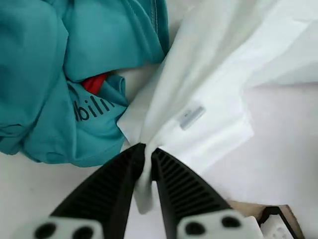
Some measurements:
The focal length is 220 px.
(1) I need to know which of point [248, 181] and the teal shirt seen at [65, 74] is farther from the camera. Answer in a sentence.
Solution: Point [248, 181] is deeper.
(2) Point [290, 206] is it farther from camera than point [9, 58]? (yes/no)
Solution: Yes
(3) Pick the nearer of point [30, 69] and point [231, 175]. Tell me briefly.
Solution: Point [30, 69], by the look of it.
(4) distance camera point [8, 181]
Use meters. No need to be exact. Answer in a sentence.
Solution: Point [8, 181] sits about 0.26 meters away.
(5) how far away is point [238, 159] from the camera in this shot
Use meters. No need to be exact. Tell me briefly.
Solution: Approximately 0.23 meters.
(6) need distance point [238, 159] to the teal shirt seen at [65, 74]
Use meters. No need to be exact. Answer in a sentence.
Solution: The distance is about 0.18 meters.
